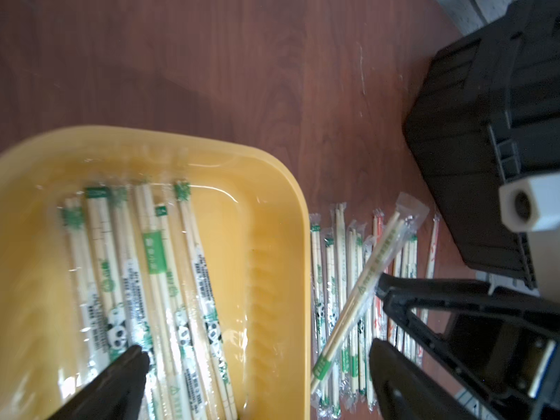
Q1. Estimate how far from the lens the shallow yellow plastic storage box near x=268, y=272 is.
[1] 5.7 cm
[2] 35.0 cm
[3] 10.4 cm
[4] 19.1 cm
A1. [4]

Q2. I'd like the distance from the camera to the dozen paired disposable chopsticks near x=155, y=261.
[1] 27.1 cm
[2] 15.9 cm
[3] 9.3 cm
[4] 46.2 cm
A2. [2]

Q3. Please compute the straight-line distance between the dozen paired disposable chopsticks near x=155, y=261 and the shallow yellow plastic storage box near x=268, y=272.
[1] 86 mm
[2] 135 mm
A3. [1]

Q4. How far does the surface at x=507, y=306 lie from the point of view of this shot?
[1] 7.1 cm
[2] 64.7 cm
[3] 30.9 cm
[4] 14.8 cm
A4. [4]

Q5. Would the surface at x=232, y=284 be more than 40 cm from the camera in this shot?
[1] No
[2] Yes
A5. [1]

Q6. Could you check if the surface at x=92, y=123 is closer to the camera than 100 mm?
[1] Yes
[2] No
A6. [2]

